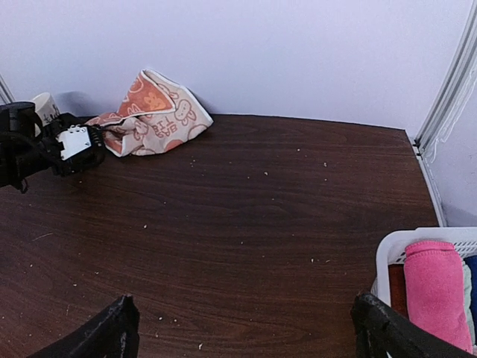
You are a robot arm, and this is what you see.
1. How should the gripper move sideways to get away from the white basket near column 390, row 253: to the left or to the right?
left
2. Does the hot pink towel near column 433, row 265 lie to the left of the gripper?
No
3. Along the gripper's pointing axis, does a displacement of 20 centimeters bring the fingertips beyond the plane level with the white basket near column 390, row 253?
Yes
